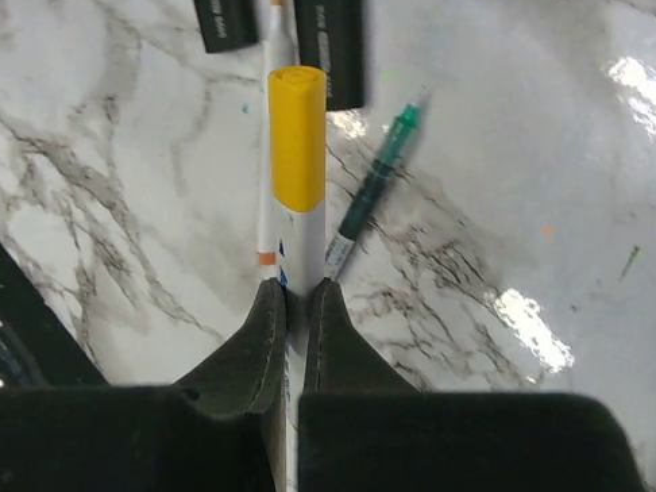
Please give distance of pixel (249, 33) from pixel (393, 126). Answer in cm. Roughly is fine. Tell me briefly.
Roughly 7 centimeters in a straight line.
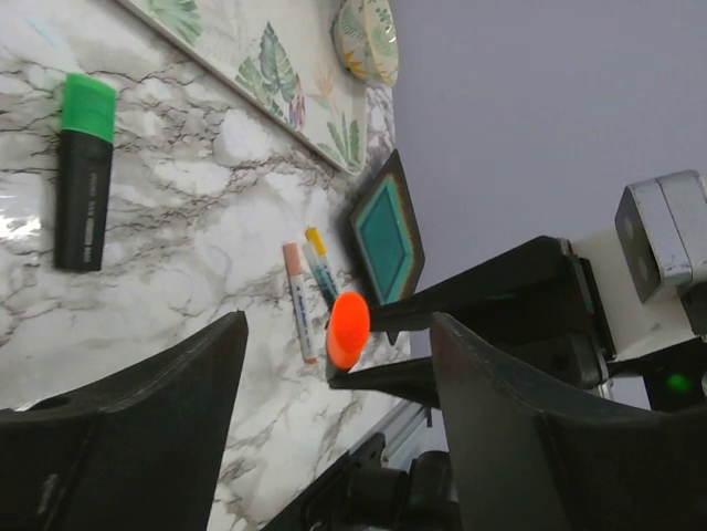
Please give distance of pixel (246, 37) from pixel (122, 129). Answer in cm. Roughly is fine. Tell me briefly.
Roughly 16 centimeters in a straight line.
